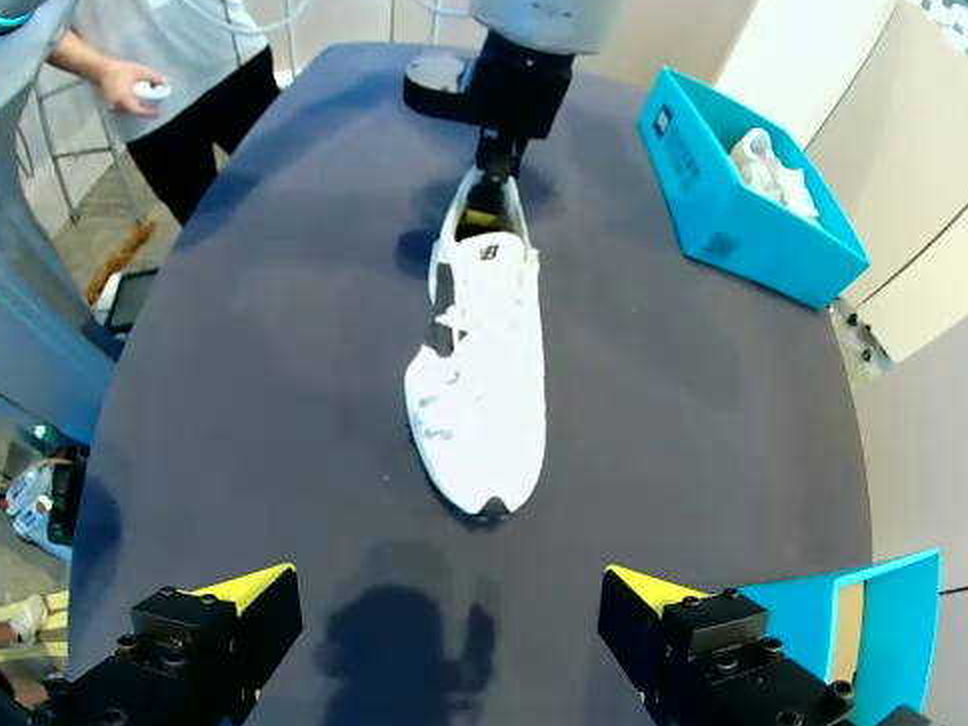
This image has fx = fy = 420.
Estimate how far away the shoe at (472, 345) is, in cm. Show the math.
Real size ≈ 9.1 cm
Endpoints: (421, 347), (541, 343)
Size in the image = √((541 - 421)² + (347 - 343)²) = 120 px
Depth = focal length · real size / size in the image = 420 · 9.1 / 120 = 31.9 cm
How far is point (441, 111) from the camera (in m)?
0.244
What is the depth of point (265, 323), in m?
0.377
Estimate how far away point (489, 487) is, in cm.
28.3
